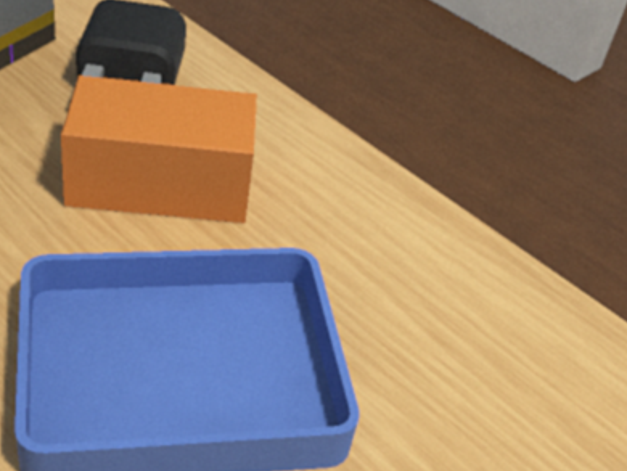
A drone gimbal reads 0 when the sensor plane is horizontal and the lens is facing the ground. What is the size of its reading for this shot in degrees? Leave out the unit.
49
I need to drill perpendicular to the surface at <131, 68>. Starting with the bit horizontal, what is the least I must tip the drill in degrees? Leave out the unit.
0
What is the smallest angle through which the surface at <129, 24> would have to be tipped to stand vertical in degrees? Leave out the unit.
90
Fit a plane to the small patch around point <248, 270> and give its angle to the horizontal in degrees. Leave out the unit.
90
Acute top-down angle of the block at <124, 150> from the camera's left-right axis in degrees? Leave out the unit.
1
